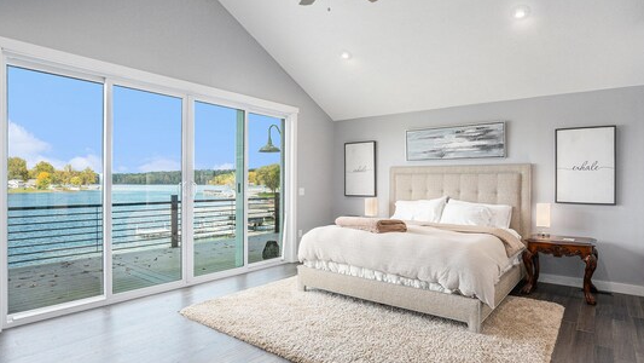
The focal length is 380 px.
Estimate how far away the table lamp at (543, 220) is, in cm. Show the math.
Opposite edges: (543, 203), (543, 236)
Physical size: about 37.1 cm
Size in the image = 236 - 203 = 33 px
Distance from the camera = focal length * physical size / size in the image = 380 * 37.1 / 33 = 427.2 cm
